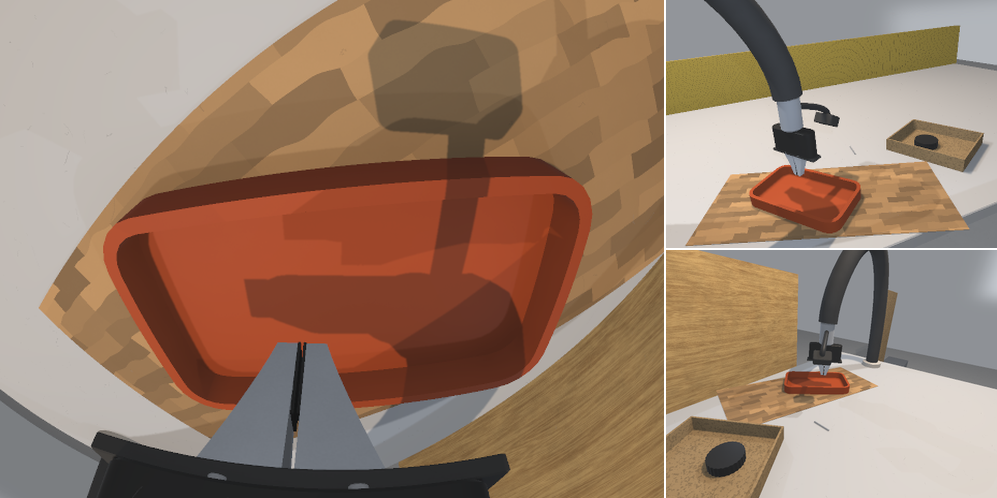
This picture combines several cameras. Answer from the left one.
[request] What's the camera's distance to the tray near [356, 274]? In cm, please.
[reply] Around 15.0 centimeters.
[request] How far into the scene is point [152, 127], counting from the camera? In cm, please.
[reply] Point [152, 127] sits about 11.7 centimeters away.
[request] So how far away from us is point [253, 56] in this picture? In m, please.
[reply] Roughly 0.104 meters.
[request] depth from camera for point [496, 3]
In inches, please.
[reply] That's 3.5 inches.
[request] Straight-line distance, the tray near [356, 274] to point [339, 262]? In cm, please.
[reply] Estimated: 1.0 centimeters.
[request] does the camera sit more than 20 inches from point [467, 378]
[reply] No.
